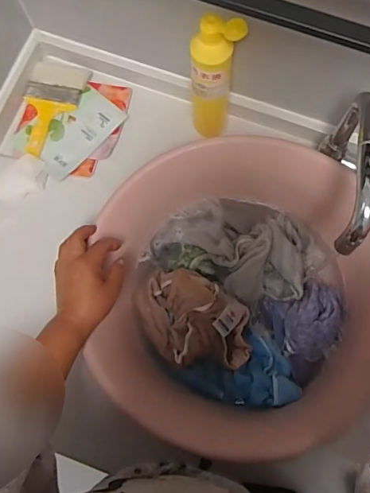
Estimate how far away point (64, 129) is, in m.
0.72
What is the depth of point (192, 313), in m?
0.63
